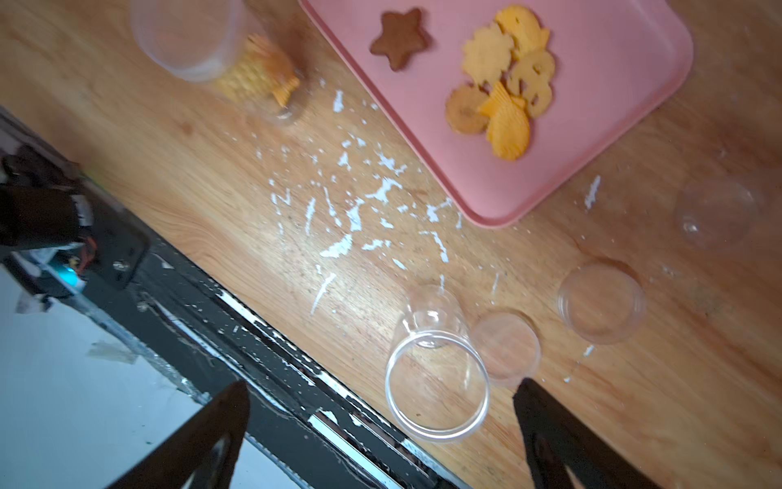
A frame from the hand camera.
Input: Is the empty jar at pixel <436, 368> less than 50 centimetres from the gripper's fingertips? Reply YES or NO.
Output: YES
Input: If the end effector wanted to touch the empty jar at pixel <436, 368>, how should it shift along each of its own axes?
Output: 5.5 centimetres right, 15.1 centimetres down and 13.6 centimetres forward
